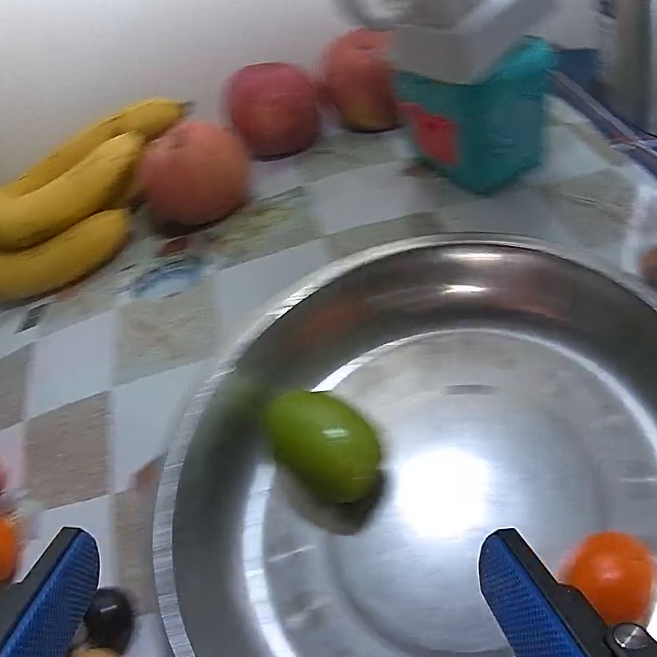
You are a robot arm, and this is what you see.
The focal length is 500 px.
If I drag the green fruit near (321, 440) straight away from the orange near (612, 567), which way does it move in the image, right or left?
Left.

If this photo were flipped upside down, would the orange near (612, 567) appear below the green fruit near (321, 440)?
No.

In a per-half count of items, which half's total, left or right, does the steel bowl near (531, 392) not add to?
Left.

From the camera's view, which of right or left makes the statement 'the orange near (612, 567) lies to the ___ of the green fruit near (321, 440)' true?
Right.

